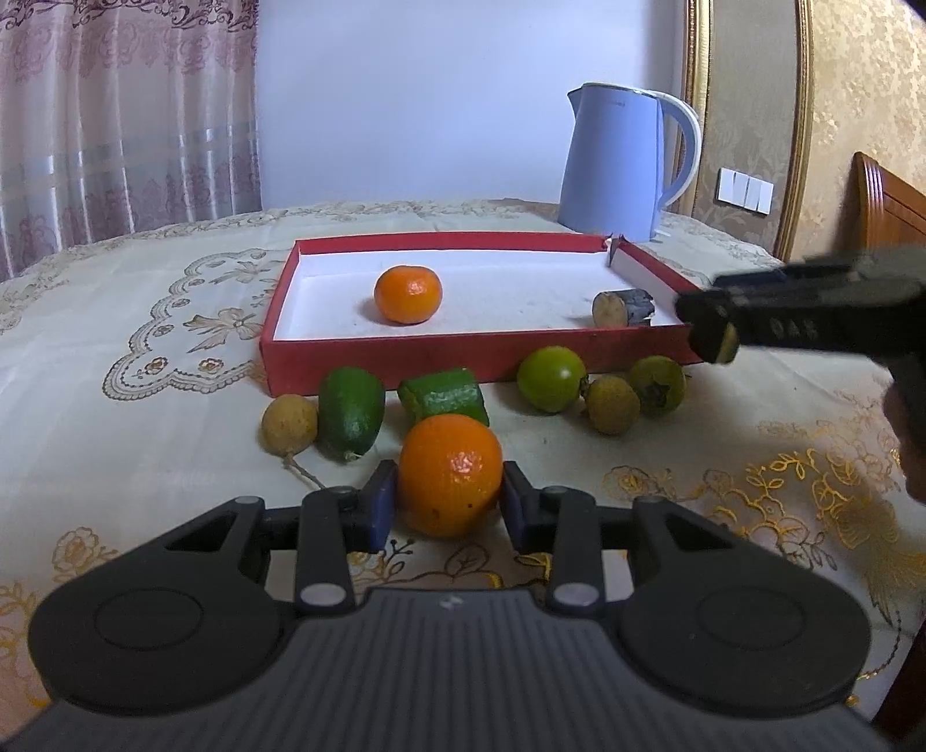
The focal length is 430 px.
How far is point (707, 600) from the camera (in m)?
0.052
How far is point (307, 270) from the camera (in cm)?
35.8
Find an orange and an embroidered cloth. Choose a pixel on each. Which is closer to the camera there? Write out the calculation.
Orange: pixel (450, 482), depth: about 12.5 cm
Embroidered cloth: pixel (145, 347), depth: about 25.3 cm
Depths: 12.5 < 25.3
Answer: orange
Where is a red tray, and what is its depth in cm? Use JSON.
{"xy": [440, 353], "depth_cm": 21.8}
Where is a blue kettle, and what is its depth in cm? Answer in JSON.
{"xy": [620, 168], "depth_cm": 52.1}
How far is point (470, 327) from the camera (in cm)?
29.4
